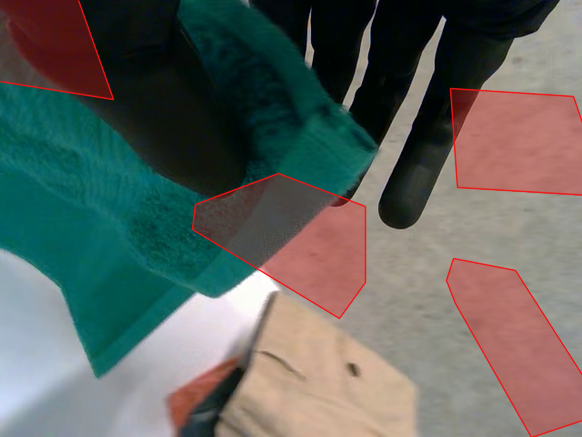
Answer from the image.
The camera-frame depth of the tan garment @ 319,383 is 340 mm.
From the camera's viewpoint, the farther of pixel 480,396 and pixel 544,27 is pixel 480,396.
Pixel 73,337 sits 374 mm from the camera.
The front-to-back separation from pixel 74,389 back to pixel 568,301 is 272 mm.
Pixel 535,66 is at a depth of 567 mm.
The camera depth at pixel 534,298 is 632 mm.
